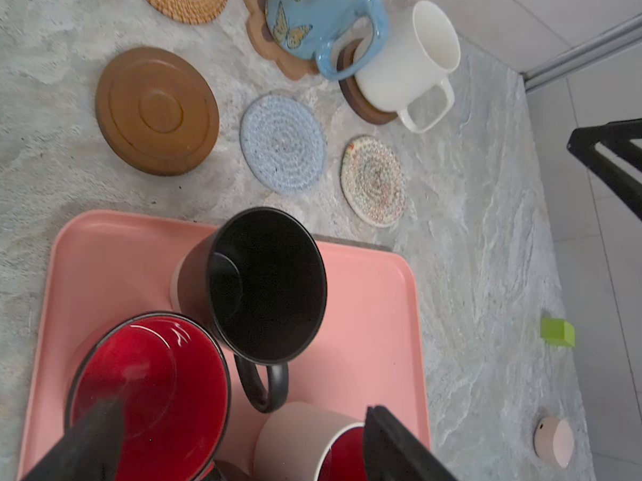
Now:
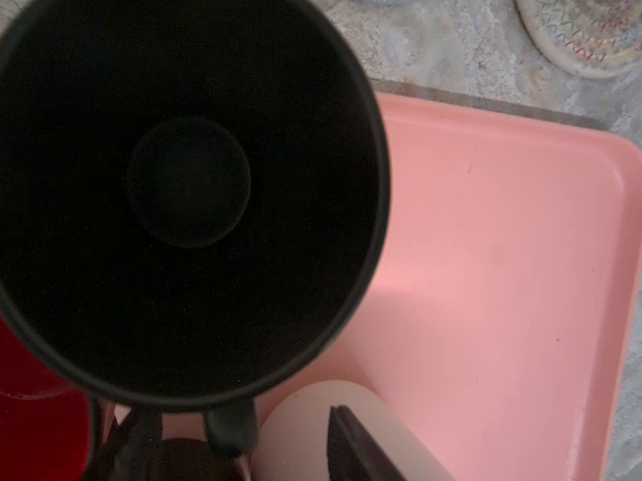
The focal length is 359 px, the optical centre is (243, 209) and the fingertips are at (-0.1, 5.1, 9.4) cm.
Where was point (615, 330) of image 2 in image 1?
[417, 356]
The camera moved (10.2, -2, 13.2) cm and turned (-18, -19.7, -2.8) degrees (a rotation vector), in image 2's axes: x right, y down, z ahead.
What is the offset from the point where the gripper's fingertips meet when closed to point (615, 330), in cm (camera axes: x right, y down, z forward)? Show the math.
In image 1: (417, 356)
Lens distortion: small, but non-square pixels can throw off triangulation
Depth ≈ 21.1 cm
Right of the camera ≈ 22.0 cm
Down from the camera ≈ 6.6 cm
From the fingertips = (right, down, depth) - fingertips = (22.0, 6.6, 21.1) - (-0.1, 5.1, 9.4) = (22.1, 1.5, 11.7) cm
Would closing now pinch that exact spot? no
